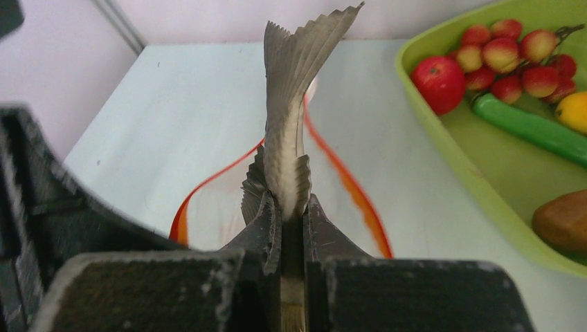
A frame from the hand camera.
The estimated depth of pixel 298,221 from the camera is 11 centimeters.
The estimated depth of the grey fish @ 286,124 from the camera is 12 centimeters.
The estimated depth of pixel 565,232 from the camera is 28 centimeters.
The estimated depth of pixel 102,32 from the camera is 66 centimeters.
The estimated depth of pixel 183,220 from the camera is 44 centimeters.
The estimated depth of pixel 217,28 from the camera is 64 centimeters.
